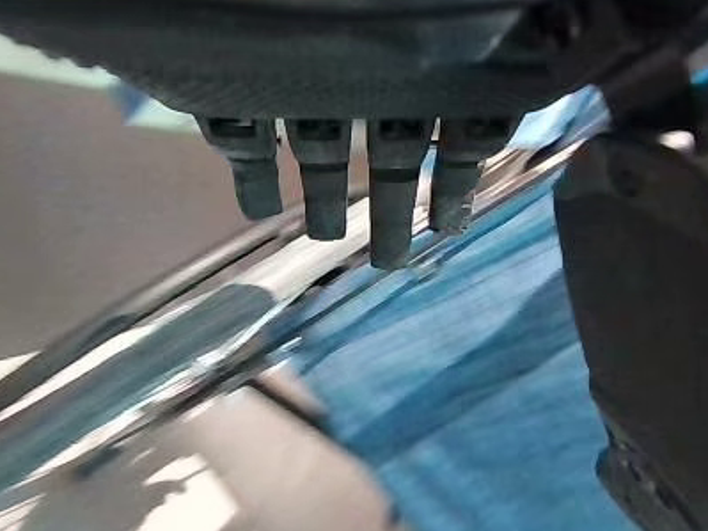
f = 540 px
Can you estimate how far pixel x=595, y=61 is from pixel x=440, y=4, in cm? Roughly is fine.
2 centimeters
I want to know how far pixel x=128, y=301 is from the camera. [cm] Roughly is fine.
25 centimeters
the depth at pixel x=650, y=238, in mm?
62 millimeters
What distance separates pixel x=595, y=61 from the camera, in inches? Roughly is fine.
2 inches
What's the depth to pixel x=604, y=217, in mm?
68 millimeters
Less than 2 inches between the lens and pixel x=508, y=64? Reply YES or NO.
NO
